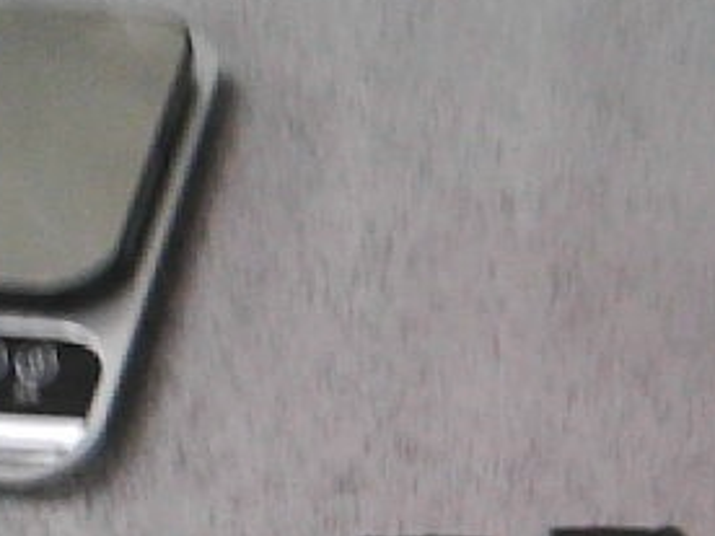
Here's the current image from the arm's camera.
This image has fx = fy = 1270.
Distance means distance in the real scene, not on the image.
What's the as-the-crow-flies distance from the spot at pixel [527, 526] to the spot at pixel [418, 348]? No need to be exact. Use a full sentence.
The segment joining the spot at pixel [527, 526] and the spot at pixel [418, 348] has a length of 8 cm.

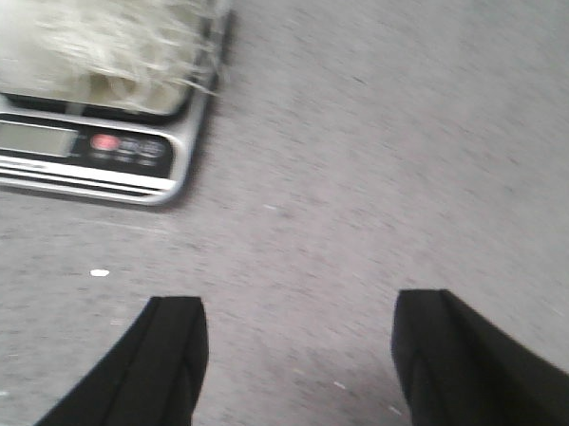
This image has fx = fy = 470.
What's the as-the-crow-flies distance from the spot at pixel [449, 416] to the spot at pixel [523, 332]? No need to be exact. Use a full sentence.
The segment joining the spot at pixel [449, 416] and the spot at pixel [523, 332] has a length of 24 cm.

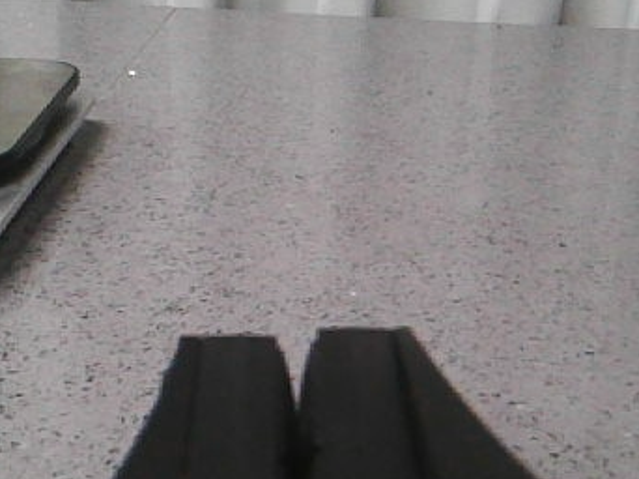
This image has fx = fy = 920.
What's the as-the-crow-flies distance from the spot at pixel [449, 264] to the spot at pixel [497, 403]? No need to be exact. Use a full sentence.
The segment joining the spot at pixel [449, 264] and the spot at pixel [497, 403] has a length of 9 cm.

